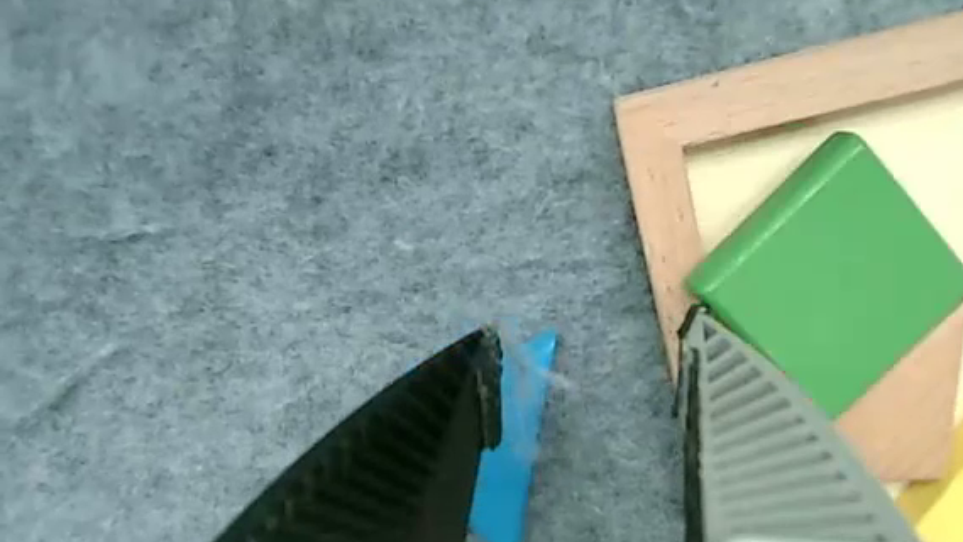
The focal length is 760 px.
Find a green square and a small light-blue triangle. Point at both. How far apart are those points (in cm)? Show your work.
Green square: at (836, 276), depth ≈ 12.3 cm
Small light-blue triangle: at (501, 490), depth ≈ 14.3 cm
Gap across the image ≈ 6.8 cm
Depth gap = 14.3 - 12.3 = 2.0 cm
Distance = sqrt(gap across the image^2 + depth gap^2) = sqrt(6.8^2 + 2.0^2) = 7.1 cm
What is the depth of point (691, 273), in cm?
12.7
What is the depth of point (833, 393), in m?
0.127
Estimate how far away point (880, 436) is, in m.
0.135
